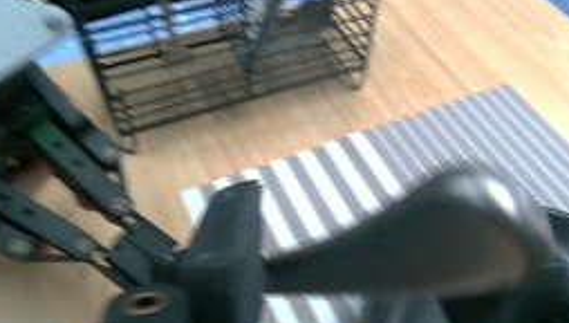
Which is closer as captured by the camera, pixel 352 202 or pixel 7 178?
pixel 7 178

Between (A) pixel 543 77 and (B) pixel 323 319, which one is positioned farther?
(A) pixel 543 77

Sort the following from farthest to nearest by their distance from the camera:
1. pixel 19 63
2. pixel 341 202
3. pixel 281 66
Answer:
pixel 281 66 → pixel 341 202 → pixel 19 63

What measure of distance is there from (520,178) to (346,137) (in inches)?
5.39

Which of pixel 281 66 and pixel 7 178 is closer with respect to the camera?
pixel 7 178

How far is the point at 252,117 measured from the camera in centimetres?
40.4

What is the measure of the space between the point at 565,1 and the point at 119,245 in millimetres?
1819

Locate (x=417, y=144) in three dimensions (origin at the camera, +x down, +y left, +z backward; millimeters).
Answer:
(-13, -106, -384)

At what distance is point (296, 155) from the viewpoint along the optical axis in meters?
0.377

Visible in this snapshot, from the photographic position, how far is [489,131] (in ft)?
1.290

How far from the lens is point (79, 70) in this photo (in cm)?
44.0

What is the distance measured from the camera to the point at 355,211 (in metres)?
0.345

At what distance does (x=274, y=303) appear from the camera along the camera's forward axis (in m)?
0.301

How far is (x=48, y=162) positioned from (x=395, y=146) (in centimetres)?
25.6

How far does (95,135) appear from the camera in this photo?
20.5 cm

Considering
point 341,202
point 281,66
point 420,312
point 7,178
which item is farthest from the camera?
point 281,66

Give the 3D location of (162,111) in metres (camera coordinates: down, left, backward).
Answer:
(-0.040, 0.099, -0.406)

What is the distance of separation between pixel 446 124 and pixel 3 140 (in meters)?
0.319

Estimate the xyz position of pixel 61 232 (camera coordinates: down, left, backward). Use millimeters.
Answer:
(28, 87, -192)

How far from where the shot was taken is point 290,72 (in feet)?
1.418

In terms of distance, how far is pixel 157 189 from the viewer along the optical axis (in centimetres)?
35.9

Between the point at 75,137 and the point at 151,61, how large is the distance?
0.254m

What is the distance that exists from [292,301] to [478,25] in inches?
13.55
